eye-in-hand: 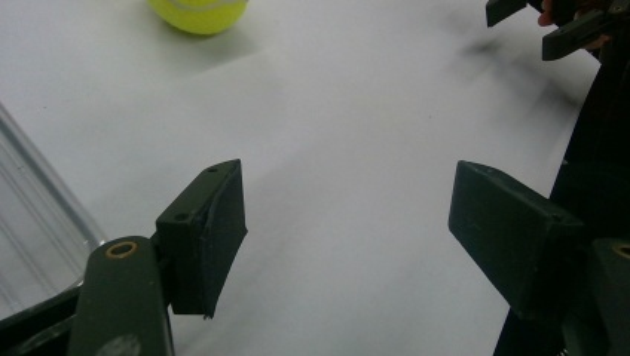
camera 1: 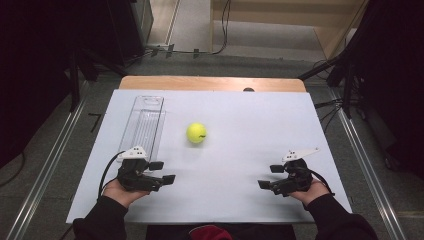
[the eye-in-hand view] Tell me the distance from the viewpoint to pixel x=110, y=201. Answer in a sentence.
The depth is 14.7 centimeters.
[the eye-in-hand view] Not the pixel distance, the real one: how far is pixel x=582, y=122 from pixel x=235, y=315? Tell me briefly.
Estimated: 40.3 centimeters.
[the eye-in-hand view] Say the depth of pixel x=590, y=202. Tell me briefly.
Around 27.5 centimeters.
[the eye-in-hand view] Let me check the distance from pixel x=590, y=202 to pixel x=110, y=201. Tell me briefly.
35.5 centimeters or so.
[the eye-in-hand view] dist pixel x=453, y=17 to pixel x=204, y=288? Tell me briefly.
Just about 39.5 centimeters.
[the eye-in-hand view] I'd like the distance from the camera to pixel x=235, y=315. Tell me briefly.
Maybe 14.3 centimeters.
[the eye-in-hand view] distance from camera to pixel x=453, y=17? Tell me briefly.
Roughly 35.8 centimeters.
